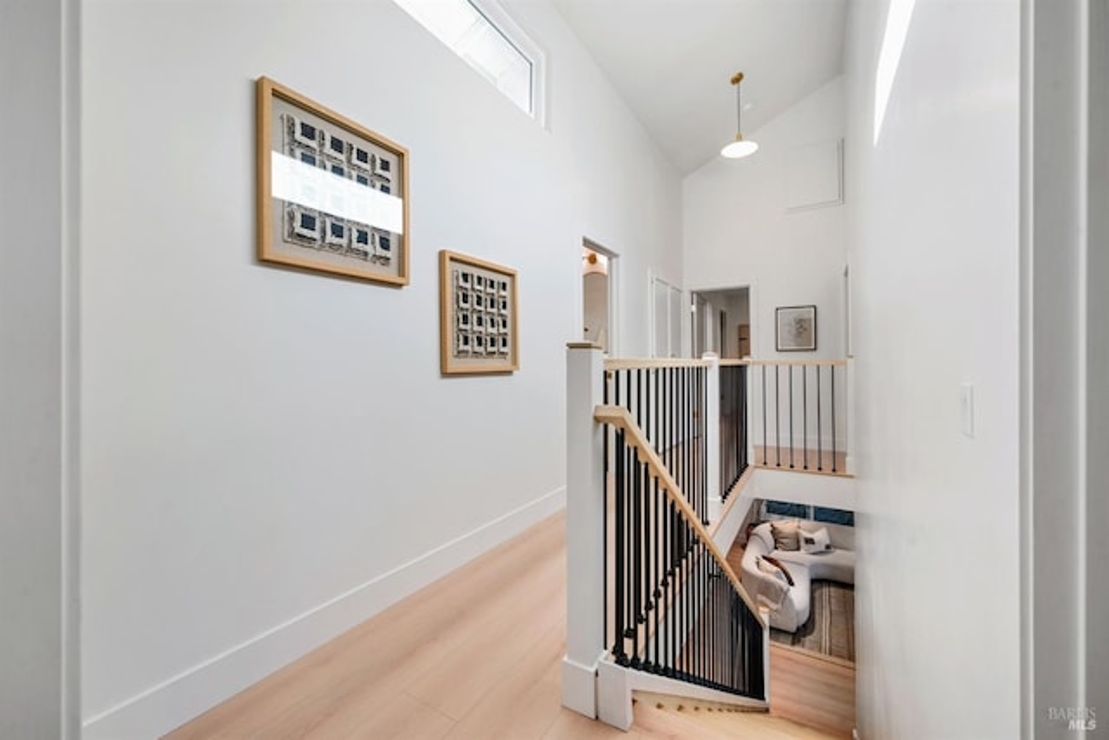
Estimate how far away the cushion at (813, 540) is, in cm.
531.4
